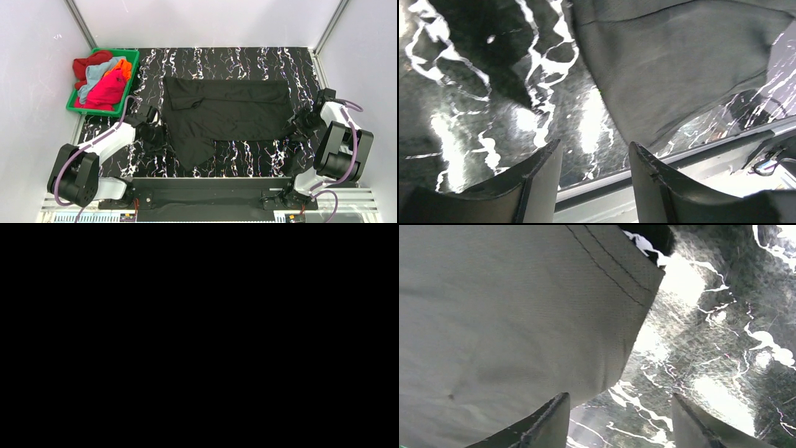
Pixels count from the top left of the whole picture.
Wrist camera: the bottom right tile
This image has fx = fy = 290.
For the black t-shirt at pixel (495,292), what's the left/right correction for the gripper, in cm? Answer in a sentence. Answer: Relative to the jaws, the side-to-side position of the black t-shirt at pixel (495,292) is 7.4 centimetres left.
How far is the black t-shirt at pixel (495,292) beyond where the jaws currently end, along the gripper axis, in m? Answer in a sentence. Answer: The forward offset of the black t-shirt at pixel (495,292) from the gripper's fingertips along the tool axis is 0.061 metres.
